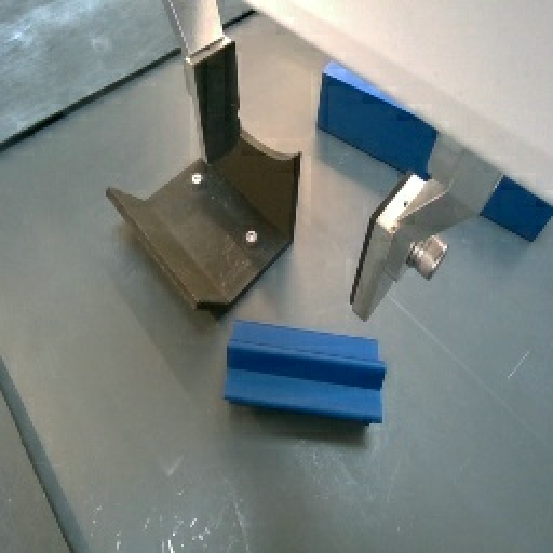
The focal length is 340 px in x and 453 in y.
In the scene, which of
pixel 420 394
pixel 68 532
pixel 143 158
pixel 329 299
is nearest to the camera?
pixel 68 532

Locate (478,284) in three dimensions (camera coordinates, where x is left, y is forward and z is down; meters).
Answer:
(-0.179, 0.288, 0.005)

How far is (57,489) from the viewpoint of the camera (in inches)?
8.29

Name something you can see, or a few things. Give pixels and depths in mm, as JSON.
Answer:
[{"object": "dark olive-brown fixture", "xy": [219, 227], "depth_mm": 299}]

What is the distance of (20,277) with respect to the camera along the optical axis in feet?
0.92

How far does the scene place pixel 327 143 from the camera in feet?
1.20

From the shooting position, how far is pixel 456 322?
0.27 m

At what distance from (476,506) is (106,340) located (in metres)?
0.27

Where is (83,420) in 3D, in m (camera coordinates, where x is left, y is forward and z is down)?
(0.129, 0.230, 0.074)

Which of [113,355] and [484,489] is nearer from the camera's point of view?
[484,489]

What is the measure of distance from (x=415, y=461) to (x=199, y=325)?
0.17 meters

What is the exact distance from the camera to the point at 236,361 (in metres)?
0.21

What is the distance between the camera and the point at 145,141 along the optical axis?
0.36 metres

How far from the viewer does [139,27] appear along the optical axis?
409 mm

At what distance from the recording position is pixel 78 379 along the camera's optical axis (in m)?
0.24

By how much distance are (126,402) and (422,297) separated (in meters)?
0.24

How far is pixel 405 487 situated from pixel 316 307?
0.369ft

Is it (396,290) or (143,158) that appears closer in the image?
(396,290)
